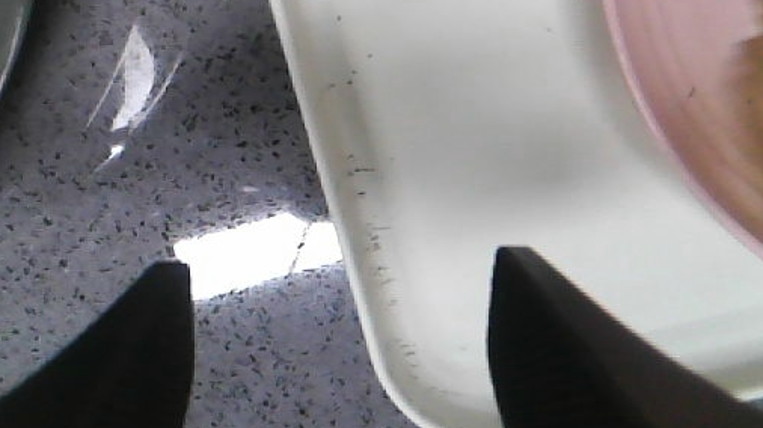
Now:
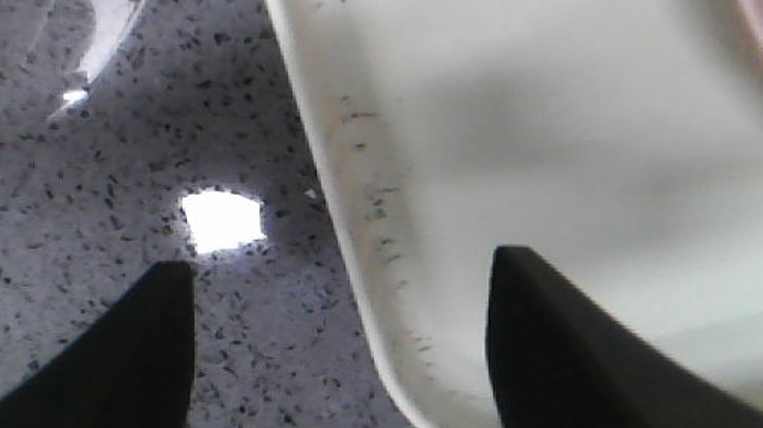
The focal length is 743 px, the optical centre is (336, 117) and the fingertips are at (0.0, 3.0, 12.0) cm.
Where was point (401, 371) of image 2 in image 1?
[392, 371]
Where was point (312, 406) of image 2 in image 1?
[321, 400]
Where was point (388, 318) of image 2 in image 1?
[382, 329]
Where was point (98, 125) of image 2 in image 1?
[159, 175]
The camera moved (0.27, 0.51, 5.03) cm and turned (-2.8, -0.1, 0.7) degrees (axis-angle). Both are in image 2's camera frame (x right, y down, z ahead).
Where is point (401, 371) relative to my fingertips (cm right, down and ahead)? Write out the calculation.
Match in image 1: (392, 371)
Lens distortion: small
With the camera's turn undone = (392, 371) rotated by (2.8, 0.1, -0.7) degrees = (395, 330)
Shift in y = 330 - 371 = -41 px
Pixels from centre = 330 - 117 = 213 px
Depth = (focal length · move down - pixels from centre · move ahead) / shift = (743 · 0.51 - 213 · 5.03) / (-41) = (378.93 - 1071.39) / (-41) = -692.46 / (-41) = 16.9 cm
Right of the camera = (x - centre x) · depth / focal length = (401 - 336) · 16.9 / 743 = 1.5 cm
Down from the camera = (y - centre y) · depth / focal length = (371 - 117) · 16.9 / 743 = 5.8 cm
Offset = (right, down, depth) - fingertips = (1.5, 5.8, 16.9) - (0.0, 3.0, 12.0) = (1.5, 2.8, 4.9) cm
Would the fingertips close on that exact spot? no
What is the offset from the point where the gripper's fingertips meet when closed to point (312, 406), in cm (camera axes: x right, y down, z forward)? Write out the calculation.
Match in image 1: (321, 400)
Lens distortion: small
With the camera's turn undone = (321, 400) rotated by (2.8, 0.1, -0.7) degrees = (326, 359)
Shift in y = 359 - 406 = -47 px
Pixels from centre = 359 - 117 = 242 px
Depth = (focal length · move down - pixels from centre · move ahead) / shift = (743 · 0.51 - 242 · 5.03) / (-47) = (378.93 - 1217.26) / (-47) = -838.33 / (-47) = 17.8 cm
Right of the camera = (x - centre x) · depth / focal length = (312 - 336) · 17.8 / 743 = -0.6 cm
Down from the camera = (y - centre y) · depth / focal length = (406 - 117) · 17.8 / 743 = 6.9 cm
Offset = (right, down, depth) - fingertips = (-0.6, 6.9, 17.8) - (0.0, 3.0, 12.0) = (-0.6, 3.9, 5.8) cm
Would the fingertips close on that exact spot? no
